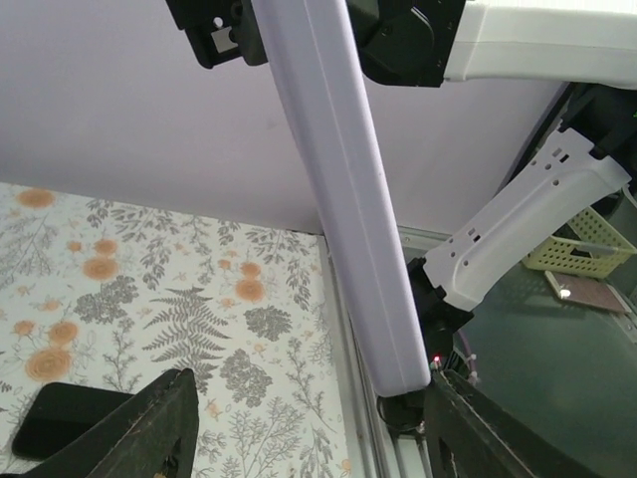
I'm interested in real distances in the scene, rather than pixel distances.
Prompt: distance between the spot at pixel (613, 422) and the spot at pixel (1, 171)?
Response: about 978 millimetres

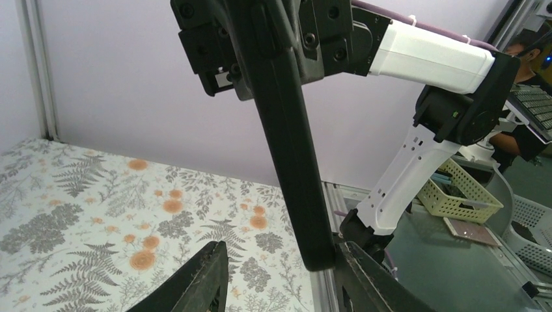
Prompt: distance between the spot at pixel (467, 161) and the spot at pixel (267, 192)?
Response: about 825 millimetres

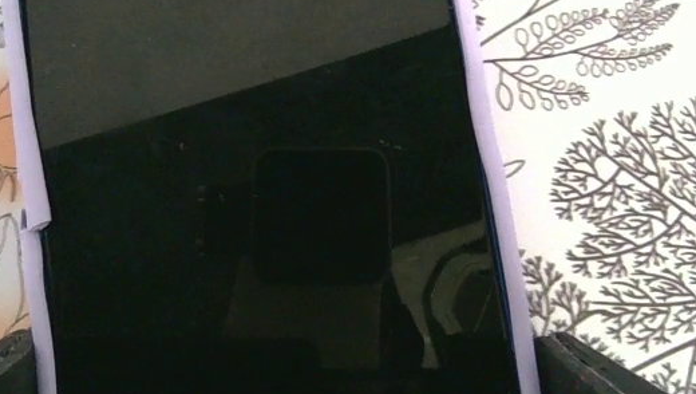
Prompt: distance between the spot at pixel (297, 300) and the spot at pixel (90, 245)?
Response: about 34 millimetres

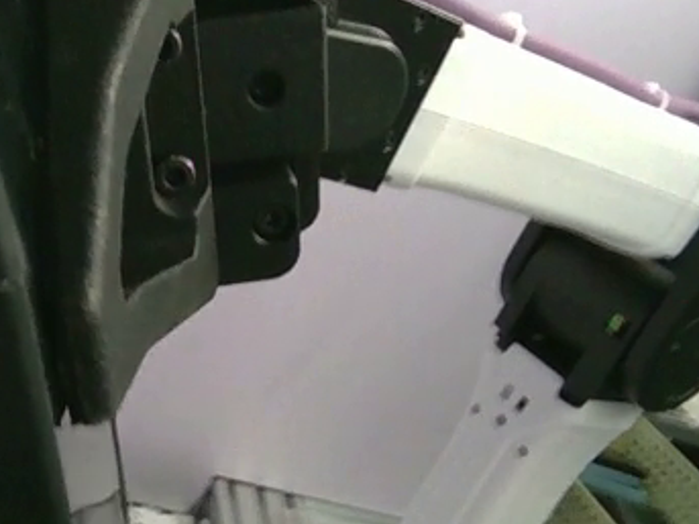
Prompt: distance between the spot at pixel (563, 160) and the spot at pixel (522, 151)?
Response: about 21 millimetres

